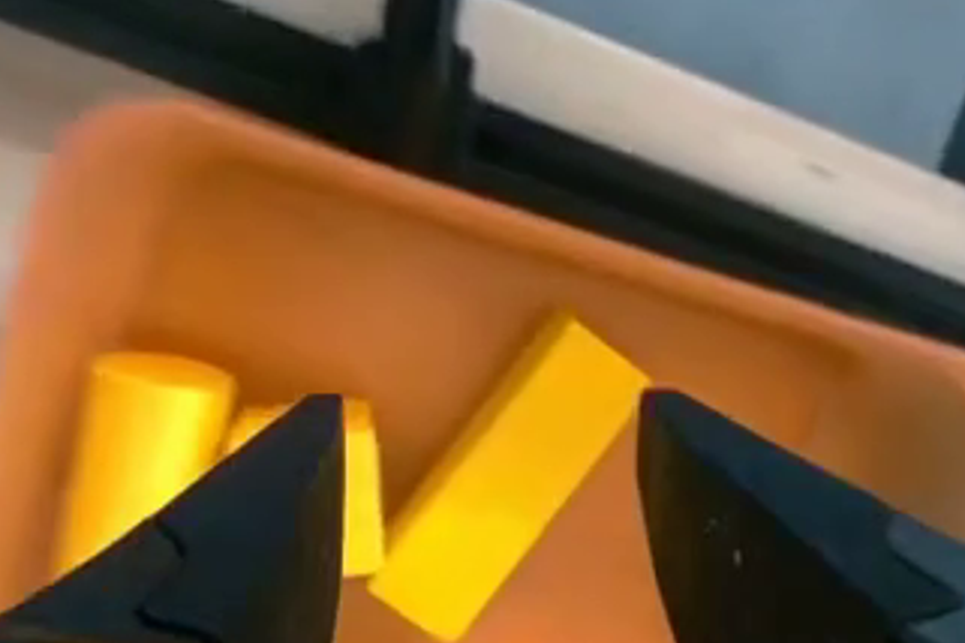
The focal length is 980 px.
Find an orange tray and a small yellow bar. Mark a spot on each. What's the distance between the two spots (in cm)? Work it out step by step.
Orange tray: pixel (248, 250), depth ≈ 22.4 cm
Small yellow bar: pixel (560, 407), depth ≈ 22.2 cm
Offset in the image plane ≈ 8.0 cm
Depth offset = 22.4 − 22.2 = 0.2 cm
Straight-line distance = √(offset in the image plane² + depth offset²) = √(8.0² + 0.2²) = 8.0 cm
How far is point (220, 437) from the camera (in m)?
0.21
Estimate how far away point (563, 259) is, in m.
0.23
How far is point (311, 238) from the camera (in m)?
0.23
